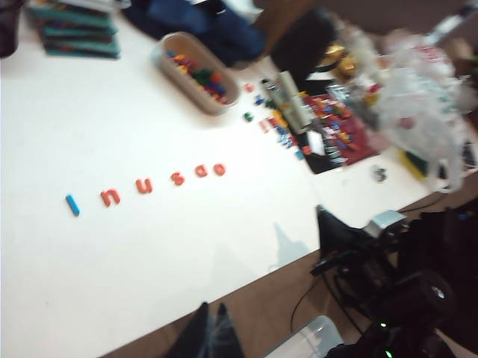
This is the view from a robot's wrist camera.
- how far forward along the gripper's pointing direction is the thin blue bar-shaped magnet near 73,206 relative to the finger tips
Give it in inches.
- Approx. 12.9 in
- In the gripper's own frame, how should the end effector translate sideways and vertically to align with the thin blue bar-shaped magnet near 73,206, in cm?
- Left: 23.2 cm; down: 18.2 cm
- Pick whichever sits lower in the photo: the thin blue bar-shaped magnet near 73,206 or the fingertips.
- The fingertips
